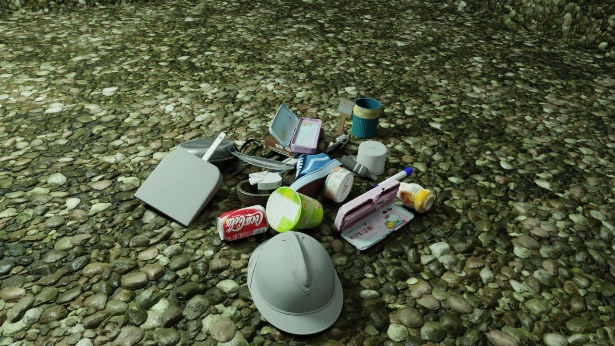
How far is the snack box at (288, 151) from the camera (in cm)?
133.3
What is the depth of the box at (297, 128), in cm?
128.5
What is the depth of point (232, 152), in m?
1.151
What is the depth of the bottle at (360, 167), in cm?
121.2
